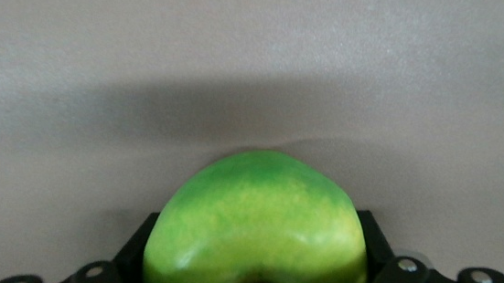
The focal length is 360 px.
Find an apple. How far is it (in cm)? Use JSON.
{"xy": [259, 233], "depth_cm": 10.7}
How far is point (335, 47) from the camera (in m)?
0.161
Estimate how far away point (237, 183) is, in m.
0.116
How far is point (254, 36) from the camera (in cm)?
16.1
